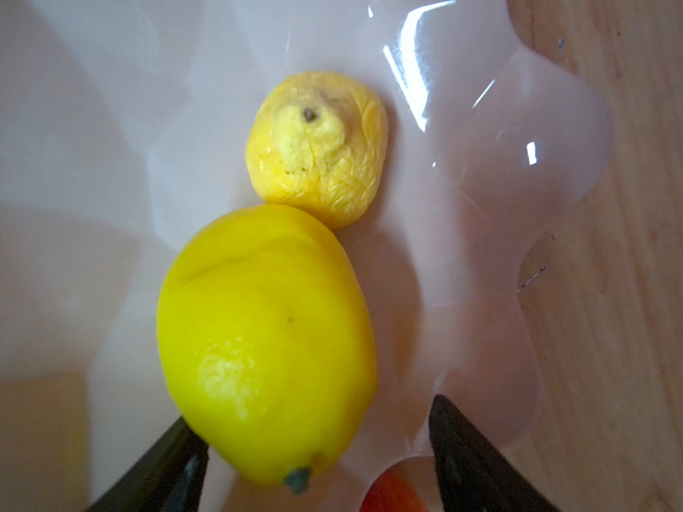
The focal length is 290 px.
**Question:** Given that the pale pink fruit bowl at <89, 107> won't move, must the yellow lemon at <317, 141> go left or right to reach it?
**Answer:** Left

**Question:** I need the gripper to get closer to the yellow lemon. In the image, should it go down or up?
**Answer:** Up

